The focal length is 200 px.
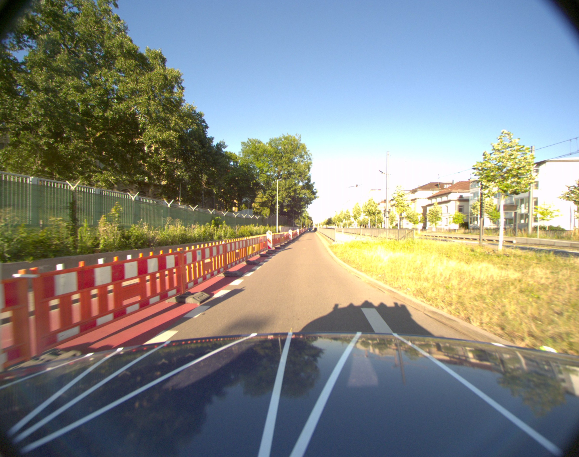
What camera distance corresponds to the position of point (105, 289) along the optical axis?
3013mm

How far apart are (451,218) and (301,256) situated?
68.0 m

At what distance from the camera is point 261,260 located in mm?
10424

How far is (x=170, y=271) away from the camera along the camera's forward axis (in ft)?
13.7

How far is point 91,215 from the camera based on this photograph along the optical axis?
880cm

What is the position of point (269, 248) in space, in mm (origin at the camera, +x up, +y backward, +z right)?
(-1045, -11963, -1218)

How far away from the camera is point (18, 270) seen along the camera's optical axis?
4.75 metres

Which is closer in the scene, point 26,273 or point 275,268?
point 26,273

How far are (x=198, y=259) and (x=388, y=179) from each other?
74.1ft

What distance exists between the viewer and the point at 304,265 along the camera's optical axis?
29.1ft

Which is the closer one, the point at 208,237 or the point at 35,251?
the point at 35,251

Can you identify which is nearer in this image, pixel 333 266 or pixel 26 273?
pixel 26 273

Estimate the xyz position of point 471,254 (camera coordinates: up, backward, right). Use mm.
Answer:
(-1045, -8779, 7809)

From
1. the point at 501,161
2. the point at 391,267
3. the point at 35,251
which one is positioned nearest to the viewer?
the point at 35,251

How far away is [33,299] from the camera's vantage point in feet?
7.48

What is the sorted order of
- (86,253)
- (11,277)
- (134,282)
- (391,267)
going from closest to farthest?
1. (134,282)
2. (11,277)
3. (86,253)
4. (391,267)

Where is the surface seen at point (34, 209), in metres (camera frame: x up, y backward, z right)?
(0.74, -7.08, -8.93)

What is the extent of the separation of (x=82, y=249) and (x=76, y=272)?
0.72 meters

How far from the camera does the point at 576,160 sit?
35.0 meters

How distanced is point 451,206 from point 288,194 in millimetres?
51607

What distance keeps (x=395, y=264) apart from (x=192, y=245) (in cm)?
963

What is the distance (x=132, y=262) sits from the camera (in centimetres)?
729

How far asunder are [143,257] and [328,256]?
8.65 meters
